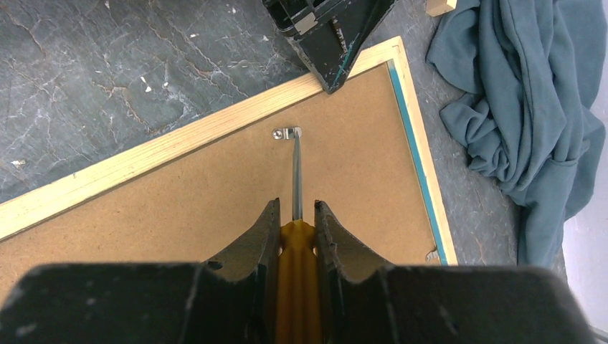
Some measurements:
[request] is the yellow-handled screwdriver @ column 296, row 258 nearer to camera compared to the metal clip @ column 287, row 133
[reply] Yes
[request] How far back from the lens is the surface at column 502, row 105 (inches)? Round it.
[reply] 12in from the camera.
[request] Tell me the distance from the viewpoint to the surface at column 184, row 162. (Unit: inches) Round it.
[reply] 7in from the camera.
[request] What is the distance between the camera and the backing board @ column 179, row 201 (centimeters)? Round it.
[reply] The backing board @ column 179, row 201 sits about 19cm away.
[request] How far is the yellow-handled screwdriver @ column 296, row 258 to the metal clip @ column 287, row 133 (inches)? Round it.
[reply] Roughly 5in.
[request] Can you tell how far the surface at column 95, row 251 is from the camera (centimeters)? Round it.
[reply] Estimated at 17cm.
